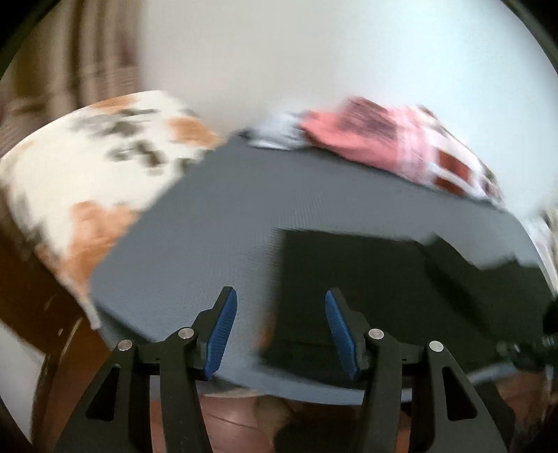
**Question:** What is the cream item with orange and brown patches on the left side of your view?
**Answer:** It is a piece of patterned fabric, like a sheet or a cover.

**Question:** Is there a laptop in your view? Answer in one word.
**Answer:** No

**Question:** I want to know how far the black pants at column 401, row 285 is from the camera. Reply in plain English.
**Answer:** The black pants at column 401, row 285 appears at a camera distance of 23.1 centimetres.

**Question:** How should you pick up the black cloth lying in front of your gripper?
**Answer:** Pinch a fold or edge of the cloth between your fingers and lift it slowly so it doesn't slip or snag.

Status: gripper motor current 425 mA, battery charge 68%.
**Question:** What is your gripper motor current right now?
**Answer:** My gripper motor current is 425 mA.

